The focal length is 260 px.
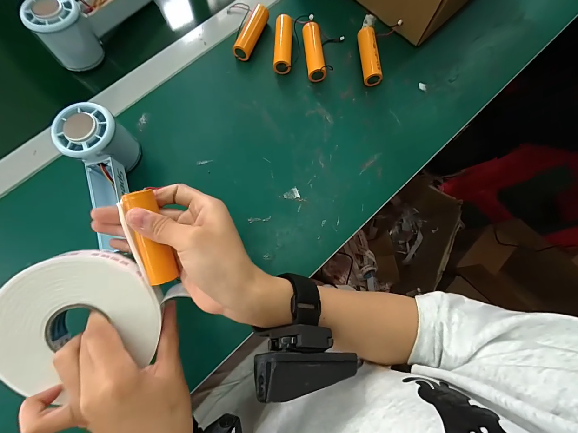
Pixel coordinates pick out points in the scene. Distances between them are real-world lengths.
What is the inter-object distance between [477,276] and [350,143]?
0.728 m

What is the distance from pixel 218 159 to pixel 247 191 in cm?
5.4

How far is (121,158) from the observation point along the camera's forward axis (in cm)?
28.2

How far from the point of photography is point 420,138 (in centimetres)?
32.7

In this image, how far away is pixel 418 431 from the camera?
164 millimetres

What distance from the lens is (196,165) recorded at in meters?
0.308

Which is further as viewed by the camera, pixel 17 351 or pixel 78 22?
pixel 78 22

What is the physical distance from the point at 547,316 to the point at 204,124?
0.376m

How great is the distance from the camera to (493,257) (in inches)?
34.82

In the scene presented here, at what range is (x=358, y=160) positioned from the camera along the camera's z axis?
0.315 meters

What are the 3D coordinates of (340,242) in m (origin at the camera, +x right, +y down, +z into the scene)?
(0.058, 0.029, 0.294)

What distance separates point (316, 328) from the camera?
0.188 metres

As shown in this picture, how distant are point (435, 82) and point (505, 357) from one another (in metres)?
0.318

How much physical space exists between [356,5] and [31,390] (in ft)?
1.751

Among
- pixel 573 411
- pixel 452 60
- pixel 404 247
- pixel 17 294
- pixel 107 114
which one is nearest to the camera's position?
pixel 573 411

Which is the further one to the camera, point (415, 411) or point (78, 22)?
point (78, 22)

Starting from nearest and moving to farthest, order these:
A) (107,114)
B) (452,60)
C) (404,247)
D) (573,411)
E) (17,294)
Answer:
(573,411), (17,294), (107,114), (452,60), (404,247)

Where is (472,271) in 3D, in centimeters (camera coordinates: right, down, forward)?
(55.3, 16.5, 79.2)

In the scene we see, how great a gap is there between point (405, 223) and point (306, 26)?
0.669m

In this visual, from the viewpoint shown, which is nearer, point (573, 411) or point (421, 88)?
point (573, 411)

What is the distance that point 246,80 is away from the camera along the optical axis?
0.337 m

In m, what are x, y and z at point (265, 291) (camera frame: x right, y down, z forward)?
(-0.017, 0.055, 0.191)

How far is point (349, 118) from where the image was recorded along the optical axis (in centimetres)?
32.7
